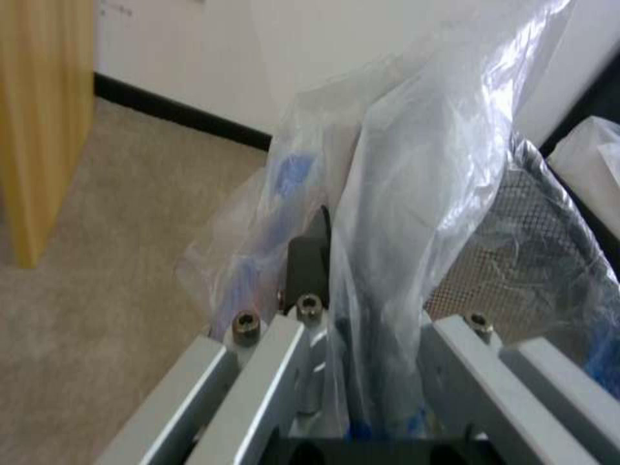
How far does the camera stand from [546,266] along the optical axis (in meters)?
0.178

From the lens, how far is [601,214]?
1070 millimetres

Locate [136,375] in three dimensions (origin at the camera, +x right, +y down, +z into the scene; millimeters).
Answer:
(-282, 179, 511)

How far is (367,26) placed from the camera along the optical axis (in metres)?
0.899

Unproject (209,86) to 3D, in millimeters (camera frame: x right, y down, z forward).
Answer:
(-285, -306, 898)

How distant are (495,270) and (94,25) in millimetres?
920

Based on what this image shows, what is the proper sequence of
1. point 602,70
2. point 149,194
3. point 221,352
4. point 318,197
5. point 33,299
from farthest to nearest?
point 602,70 > point 149,194 > point 33,299 > point 318,197 > point 221,352

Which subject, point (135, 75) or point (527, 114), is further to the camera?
point (527, 114)

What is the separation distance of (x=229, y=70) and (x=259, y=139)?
0.595 ft

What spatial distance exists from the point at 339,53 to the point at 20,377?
0.880 metres

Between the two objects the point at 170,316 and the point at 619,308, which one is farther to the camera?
the point at 170,316

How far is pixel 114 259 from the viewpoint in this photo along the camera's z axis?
1.992ft

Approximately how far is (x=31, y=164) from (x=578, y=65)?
1.572 meters

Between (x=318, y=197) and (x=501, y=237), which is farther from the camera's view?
(x=501, y=237)

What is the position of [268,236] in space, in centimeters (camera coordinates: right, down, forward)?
(-1.8, 0.2, 14.1)

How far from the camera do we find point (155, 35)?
31.68 inches

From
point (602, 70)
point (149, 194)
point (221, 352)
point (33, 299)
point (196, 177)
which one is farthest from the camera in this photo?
point (602, 70)

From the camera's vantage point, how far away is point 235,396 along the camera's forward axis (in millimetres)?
66

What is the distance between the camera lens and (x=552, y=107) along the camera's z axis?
47.16 inches

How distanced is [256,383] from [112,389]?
535mm

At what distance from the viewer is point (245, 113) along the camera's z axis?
0.960m

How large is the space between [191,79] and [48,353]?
61.3 centimetres

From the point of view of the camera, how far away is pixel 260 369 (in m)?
0.072
